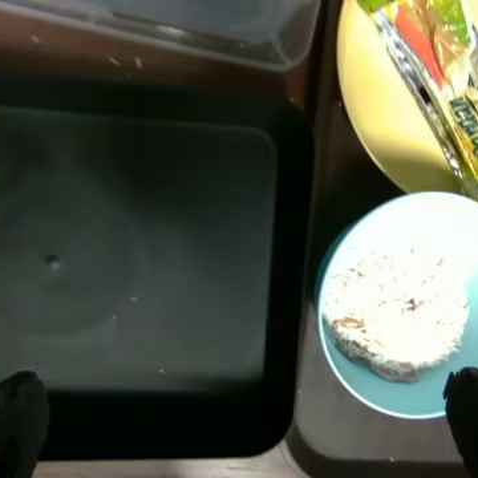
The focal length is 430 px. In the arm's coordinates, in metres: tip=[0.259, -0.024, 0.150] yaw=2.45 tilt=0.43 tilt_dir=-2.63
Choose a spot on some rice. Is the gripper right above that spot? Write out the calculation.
Rice: pixel (395, 296)
Going straight down, the gripper lands at: (198, 281)
Offset right in the image ≈ 0.122 m
Offset up in the image ≈ -0.012 m
Image right, in the arm's axes = (cos(yaw), sin(yaw)) = (cos(2.45), sin(2.45)) = (-0.770, 0.638)
Image up, in the arm's axes = (-sin(yaw), cos(yaw)) = (-0.638, -0.770)
Move = offset right * image right + offset up * image up = 0.122 * (-0.770, 0.638) + (-0.012) * (-0.638, -0.770) = (-0.086, 0.087) m
New position = tip + move = (0.259, -0.024) + (-0.086, 0.087) = (0.173, 0.063) m
Distance to move = sqrt((-0.086)^2 + 0.087^2) = 0.122 m
Lined up (within 0.02 m)? 0.122 >= 0.02, so no
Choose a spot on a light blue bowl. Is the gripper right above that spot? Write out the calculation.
Light blue bowl: pixel (442, 223)
Going straight down, the gripper lands at: (198, 281)
Offset right in the image ≈ 0.142 m
Offset up in the image ≈ 0.033 m
Image right, in the arm's axes = (cos(yaw), sin(yaw)) = (cos(2.45), sin(2.45)) = (-0.770, 0.638)
Image up, in the arm's axes = (-sin(yaw), cos(yaw)) = (-0.638, -0.770)
Move = offset right * image right + offset up * image up = 0.142 * (-0.770, 0.638) + 0.033 * (-0.638, -0.770) = (-0.130, 0.065) m
New position = tip + move = (0.259, -0.024) + (-0.130, 0.065) = (0.129, 0.041) m
Distance to move = sqrt((-0.130)^2 + 0.065^2) = 0.145 m
Lined up (within 0.02 m)? 0.145 >= 0.02, so no
